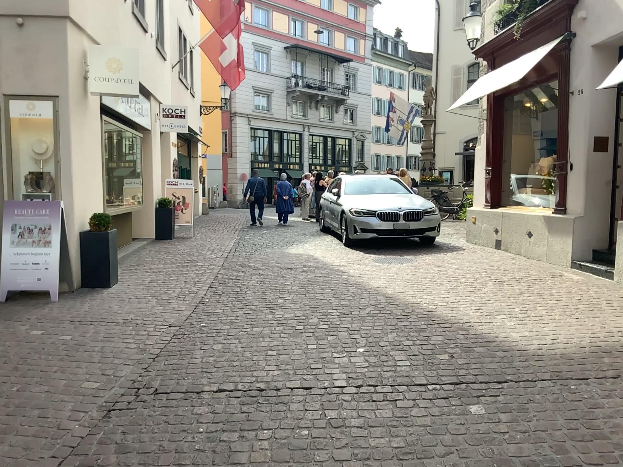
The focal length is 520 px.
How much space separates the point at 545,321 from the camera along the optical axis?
175 inches

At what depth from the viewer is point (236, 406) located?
3119mm

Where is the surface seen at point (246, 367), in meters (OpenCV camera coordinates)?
(-0.44, 0.96, 3.74)

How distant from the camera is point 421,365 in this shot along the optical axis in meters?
3.62

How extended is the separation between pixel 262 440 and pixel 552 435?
146cm

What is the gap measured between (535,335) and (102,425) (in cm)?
318

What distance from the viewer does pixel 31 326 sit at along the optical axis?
15.6ft

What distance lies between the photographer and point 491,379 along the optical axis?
3.29 m

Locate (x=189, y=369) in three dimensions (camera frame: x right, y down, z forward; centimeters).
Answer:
(-84, 98, 375)

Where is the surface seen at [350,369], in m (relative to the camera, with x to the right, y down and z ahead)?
(0.30, 0.94, 3.60)

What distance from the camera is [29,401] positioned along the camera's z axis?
127 inches

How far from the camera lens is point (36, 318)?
4.98 meters

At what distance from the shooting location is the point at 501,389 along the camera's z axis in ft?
10.3

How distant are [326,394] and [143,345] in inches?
72.3

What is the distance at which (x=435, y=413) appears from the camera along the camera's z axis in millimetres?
2891
